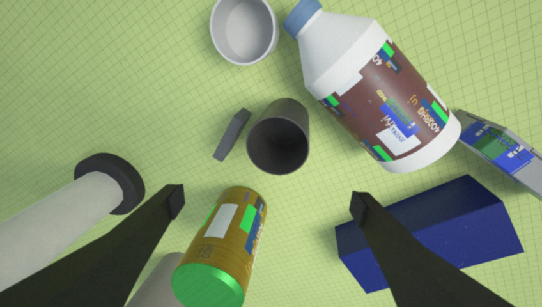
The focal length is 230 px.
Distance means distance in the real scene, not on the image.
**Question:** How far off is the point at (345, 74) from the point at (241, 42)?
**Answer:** 10.7 cm.

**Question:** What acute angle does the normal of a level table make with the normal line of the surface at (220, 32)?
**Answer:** 88°.

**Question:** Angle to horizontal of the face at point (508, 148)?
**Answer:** 0°.

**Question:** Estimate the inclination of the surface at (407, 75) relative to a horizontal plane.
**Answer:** 43°.

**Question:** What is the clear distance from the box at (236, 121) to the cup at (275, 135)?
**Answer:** 1.2 cm.

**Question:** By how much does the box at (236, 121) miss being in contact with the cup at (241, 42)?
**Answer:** 4.6 cm.

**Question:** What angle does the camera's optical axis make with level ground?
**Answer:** 64°.

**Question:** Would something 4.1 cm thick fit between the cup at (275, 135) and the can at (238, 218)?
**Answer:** Yes.

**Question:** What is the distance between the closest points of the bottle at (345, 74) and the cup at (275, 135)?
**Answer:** 1.7 cm.

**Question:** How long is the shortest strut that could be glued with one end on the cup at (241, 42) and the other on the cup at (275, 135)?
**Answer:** 3.9 cm.

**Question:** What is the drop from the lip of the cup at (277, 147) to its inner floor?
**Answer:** 6.3 cm.

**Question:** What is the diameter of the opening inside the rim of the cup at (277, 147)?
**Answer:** 4.8 cm.

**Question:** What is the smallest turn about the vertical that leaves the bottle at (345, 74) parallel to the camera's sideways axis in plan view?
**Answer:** 43°.

